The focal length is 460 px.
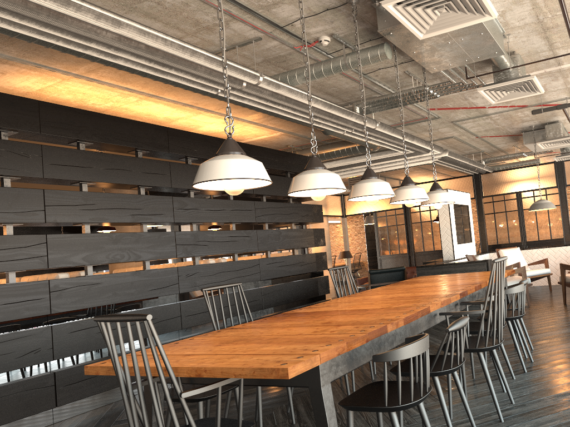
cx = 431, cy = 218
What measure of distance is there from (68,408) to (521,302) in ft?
13.1

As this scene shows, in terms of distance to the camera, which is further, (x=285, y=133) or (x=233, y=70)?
(x=285, y=133)

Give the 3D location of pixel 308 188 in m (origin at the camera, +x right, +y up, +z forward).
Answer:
(-0.72, 0.17, 2.69)

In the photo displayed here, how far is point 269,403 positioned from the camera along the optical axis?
380 cm

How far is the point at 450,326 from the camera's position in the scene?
100 inches

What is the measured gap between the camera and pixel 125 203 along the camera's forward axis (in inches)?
180

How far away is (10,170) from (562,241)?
1031cm

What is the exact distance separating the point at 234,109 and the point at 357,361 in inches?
186

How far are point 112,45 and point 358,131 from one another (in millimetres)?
3275

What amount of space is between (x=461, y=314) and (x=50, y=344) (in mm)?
3503

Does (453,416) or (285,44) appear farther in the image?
(285,44)

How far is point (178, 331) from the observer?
5.01 metres

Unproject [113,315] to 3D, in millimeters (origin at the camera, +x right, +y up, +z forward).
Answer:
(-1219, -373, 1773)

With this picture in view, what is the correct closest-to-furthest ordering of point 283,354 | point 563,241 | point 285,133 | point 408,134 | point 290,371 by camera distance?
point 290,371, point 283,354, point 408,134, point 285,133, point 563,241

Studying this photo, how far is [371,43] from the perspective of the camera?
14.3 ft

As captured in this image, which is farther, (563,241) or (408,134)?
(563,241)

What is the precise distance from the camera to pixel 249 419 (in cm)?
347

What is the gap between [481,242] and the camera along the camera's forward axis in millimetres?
11272

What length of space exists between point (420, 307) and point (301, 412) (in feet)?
4.75

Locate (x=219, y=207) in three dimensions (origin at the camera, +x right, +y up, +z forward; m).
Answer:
(-2.59, 0.13, 5.63)

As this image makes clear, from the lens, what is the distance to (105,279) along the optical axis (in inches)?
170

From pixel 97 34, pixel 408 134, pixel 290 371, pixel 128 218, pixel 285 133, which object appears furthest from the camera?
pixel 285 133

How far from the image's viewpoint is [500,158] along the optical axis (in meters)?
10.4
